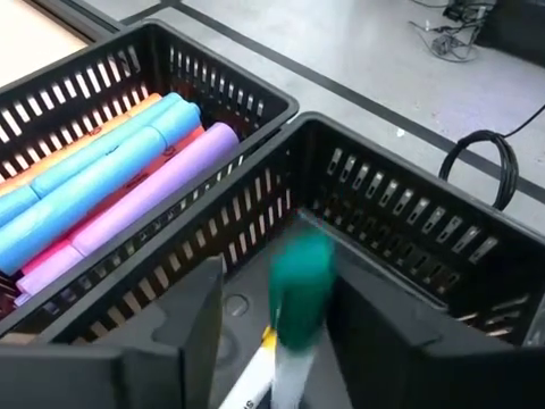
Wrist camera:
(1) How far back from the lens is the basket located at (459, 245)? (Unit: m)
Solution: approx. 0.146 metres
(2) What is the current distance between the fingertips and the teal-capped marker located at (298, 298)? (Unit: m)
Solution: approx. 0.018 metres
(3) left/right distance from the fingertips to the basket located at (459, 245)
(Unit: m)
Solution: right: 0.080 metres
